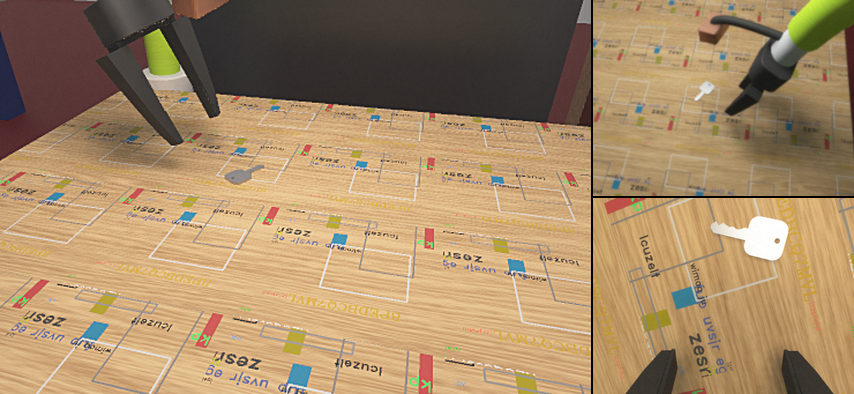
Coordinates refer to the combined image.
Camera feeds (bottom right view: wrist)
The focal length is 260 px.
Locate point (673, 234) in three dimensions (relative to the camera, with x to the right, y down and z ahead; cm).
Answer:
(-3.7, -4.5, 19.0)

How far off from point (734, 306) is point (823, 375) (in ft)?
0.26

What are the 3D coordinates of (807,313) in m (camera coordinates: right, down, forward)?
(0.058, 0.012, 0.177)

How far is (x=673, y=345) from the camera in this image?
0.20 metres

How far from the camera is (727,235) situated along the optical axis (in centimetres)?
18.1

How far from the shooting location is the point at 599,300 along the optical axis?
0.673 ft

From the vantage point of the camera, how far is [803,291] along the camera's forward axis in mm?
177

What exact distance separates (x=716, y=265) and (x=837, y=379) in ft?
0.38

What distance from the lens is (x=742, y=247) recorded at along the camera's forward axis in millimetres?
182

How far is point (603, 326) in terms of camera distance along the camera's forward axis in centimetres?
20.6

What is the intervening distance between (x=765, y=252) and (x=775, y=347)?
6.7 centimetres

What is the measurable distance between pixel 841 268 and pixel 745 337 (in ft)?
0.26

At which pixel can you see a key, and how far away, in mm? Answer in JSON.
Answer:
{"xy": [758, 236], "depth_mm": 176}

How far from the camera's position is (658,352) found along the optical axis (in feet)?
0.65

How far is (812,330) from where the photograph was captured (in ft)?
0.58
